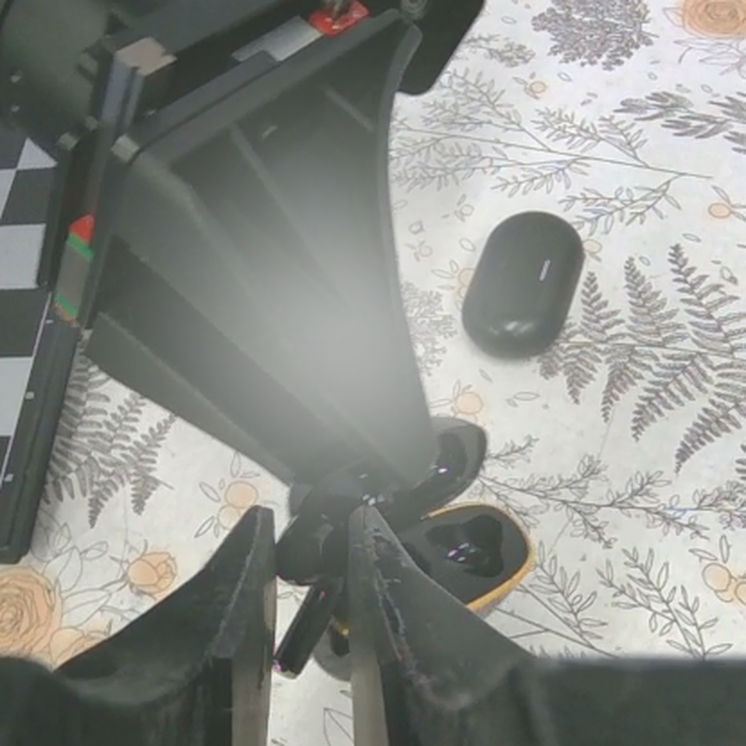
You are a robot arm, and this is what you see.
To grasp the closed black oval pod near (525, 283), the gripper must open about 3.9 cm.
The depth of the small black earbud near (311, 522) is 15.4 cm.
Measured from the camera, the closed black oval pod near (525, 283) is 29.7 cm away.
